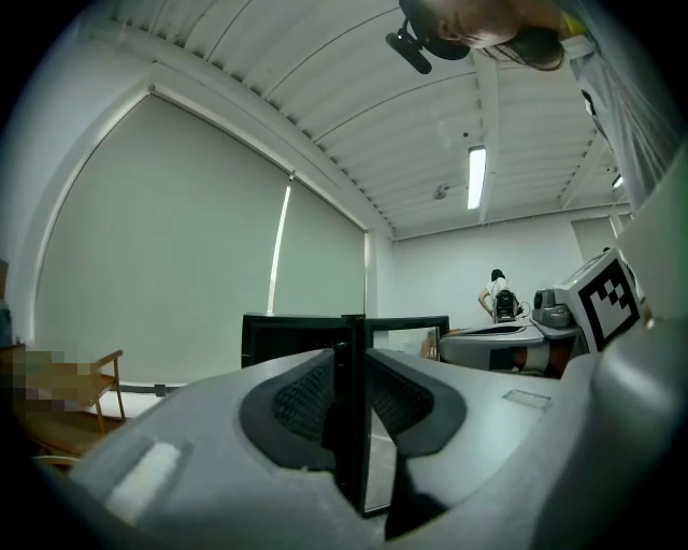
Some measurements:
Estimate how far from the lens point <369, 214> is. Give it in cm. Approx. 262.3 cm
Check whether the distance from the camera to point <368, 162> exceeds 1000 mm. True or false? True
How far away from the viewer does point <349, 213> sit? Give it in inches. Approx. 97.7 in
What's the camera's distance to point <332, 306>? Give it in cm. Approx. 199.9 cm
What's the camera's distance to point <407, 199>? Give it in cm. Approx. 248.9 cm
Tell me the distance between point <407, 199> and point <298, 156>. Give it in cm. Approx. 183.7 cm
